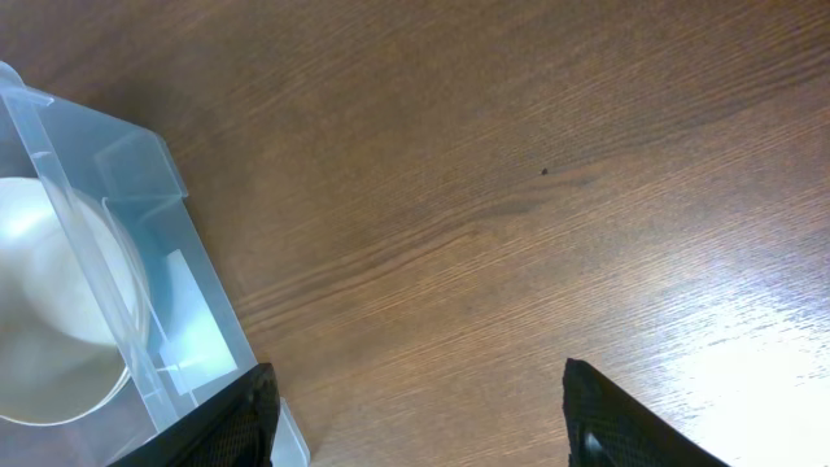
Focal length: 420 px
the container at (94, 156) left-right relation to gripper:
Left.
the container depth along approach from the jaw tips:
22.1 cm.
